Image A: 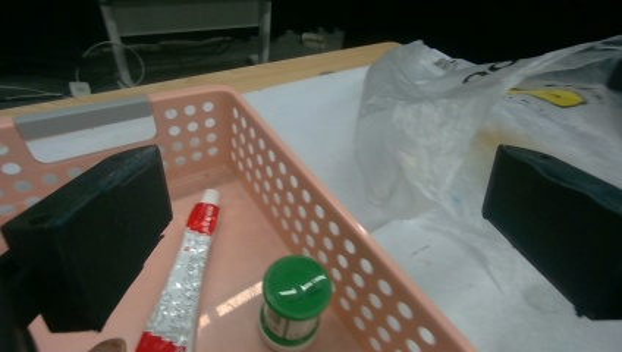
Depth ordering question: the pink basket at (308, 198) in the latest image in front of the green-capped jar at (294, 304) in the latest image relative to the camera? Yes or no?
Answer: No.
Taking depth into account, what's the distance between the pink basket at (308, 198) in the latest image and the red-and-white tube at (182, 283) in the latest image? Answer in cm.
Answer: ~10.0 cm.
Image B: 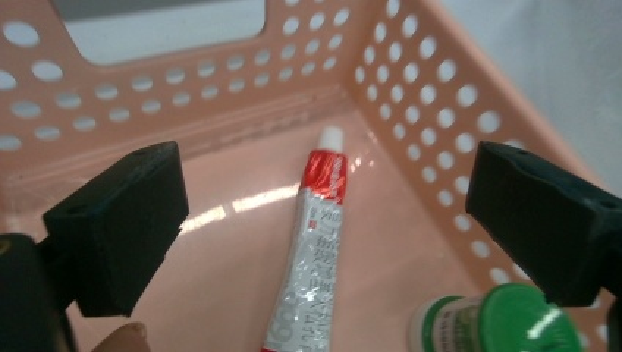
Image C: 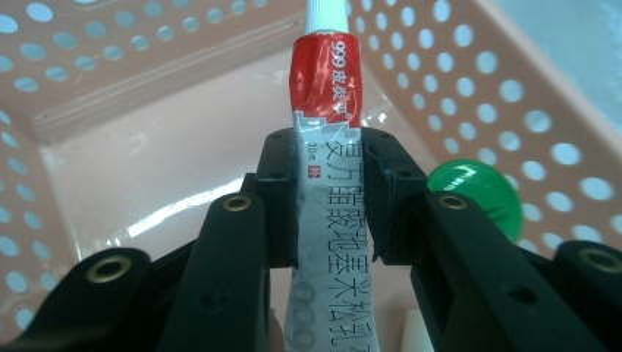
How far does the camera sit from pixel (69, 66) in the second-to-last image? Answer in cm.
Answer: ~12.5 cm.
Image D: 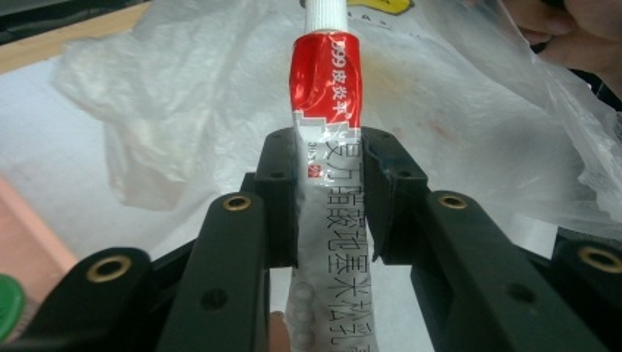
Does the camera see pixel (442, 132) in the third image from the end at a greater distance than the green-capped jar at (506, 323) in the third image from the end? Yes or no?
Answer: Yes.
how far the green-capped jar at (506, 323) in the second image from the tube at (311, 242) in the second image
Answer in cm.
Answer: ~8.0 cm.
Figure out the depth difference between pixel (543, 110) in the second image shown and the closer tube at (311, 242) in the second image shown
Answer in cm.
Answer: ~9.0 cm.
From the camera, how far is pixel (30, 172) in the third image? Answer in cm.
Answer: ~15.8 cm.
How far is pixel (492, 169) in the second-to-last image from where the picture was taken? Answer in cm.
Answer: ~12.4 cm.
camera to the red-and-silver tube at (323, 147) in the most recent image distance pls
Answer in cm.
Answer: ~9.1 cm.
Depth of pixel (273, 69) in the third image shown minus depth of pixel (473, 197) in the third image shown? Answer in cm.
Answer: ~8.0 cm.
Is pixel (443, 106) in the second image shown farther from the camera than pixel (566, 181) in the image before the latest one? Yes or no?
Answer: Yes.
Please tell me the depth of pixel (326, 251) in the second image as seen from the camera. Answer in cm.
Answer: ~14.9 cm.
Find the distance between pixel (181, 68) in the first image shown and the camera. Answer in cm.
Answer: ~171.7 cm.
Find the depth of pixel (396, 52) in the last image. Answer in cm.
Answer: ~40.3 cm.
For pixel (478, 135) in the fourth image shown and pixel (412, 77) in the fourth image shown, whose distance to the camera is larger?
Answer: Pixel (412, 77) in the fourth image shown.
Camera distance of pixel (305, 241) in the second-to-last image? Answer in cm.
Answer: ~8.9 cm.
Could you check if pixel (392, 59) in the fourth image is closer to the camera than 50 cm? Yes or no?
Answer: Yes.
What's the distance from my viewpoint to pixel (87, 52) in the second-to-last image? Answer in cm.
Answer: ~16.7 cm.
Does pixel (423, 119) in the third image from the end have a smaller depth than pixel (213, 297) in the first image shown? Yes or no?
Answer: Yes.
